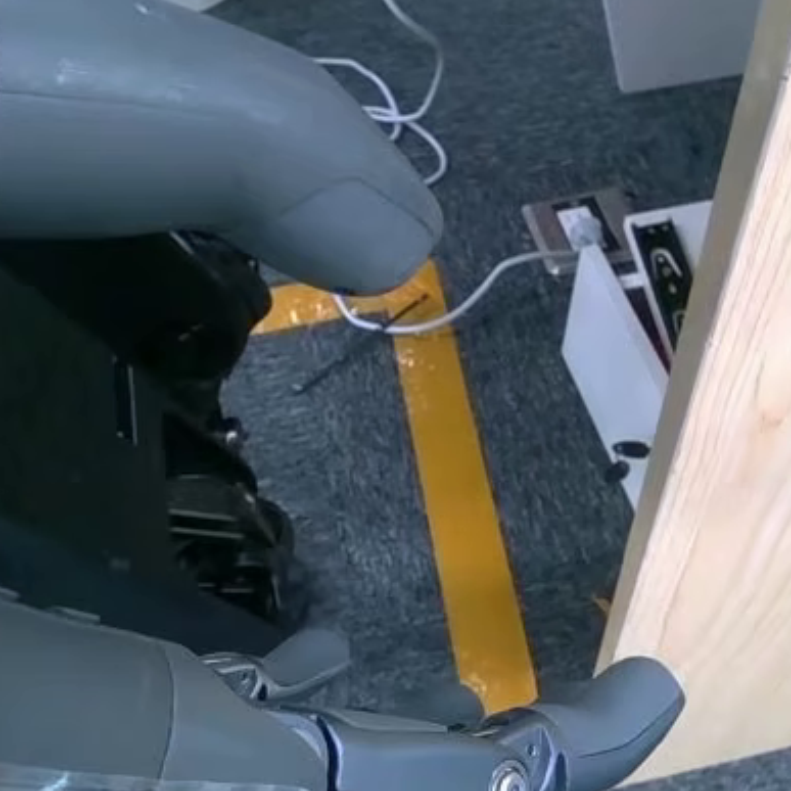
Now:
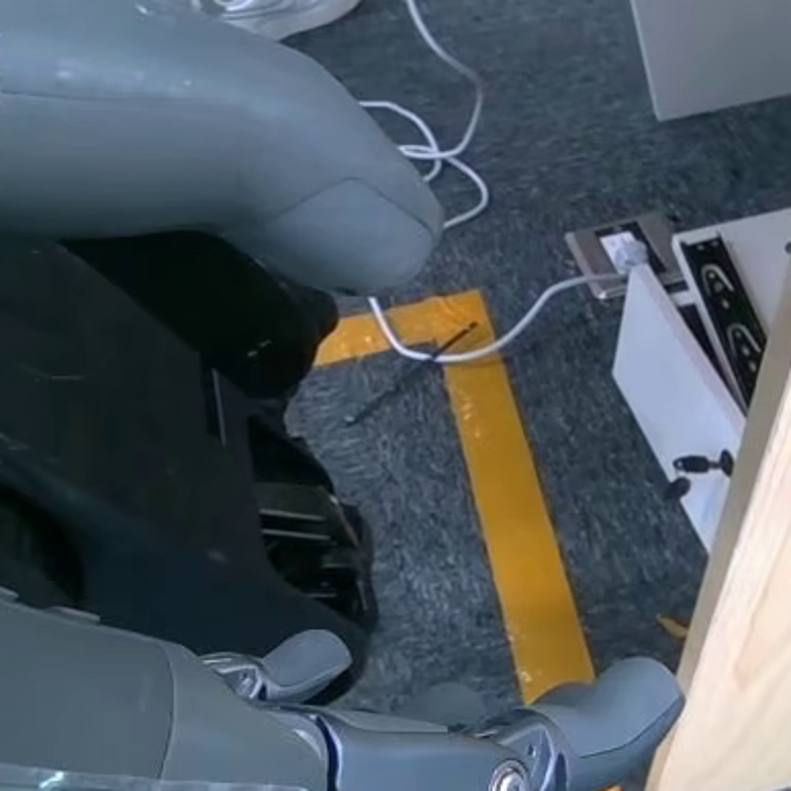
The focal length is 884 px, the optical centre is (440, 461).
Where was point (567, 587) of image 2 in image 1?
[506, 565]
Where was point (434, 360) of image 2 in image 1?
[384, 331]
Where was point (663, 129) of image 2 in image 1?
[625, 102]
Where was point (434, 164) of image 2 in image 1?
[393, 127]
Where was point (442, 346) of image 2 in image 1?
[393, 317]
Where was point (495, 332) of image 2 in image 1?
[447, 304]
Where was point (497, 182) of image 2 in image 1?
[456, 149]
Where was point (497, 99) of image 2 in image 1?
[461, 62]
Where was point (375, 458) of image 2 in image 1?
[321, 428]
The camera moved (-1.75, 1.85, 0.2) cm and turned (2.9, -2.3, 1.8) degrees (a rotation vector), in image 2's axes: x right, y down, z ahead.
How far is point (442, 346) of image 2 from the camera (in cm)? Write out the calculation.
Same point in image 1: (393, 317)
Lens distortion: small
Corrected for the turn = (393, 317) rotated by (-2.9, 2.3, -1.8) degrees = (425, 364)
Parallax in y = 364 − 346 = 18 px
Pixels from centre = 364 − 461 = -97 px
Depth = (focal length × move down − pixels from centre × move ahead) ÷ parallax = (884 × 1.85 − (-97) × 0.2) ÷ 18 = (1635.4 − (-19.4)) ÷ 18 = 1654.8 ÷ 18 = 91.9 cm
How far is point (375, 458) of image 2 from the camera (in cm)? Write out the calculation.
Same point in image 1: (321, 428)
Lens distortion: small
Corrected for the turn = (321, 428) rotated by (-2.9, 2.3, -1.8) degrees = (357, 476)
Parallax in x = 357 − 375 = -18 px
Pixels from centre = 357 − 440 = -83 px
Depth = (focal length × move right − pixels from centre × move ahead) ÷ parallax = (884 × (-1.75) − (-83) × 0.2) ÷ (-18) = (-1547 − (-16.6)) ÷ (-18) = -1530.4 ÷ (-18) = 85.0 cm
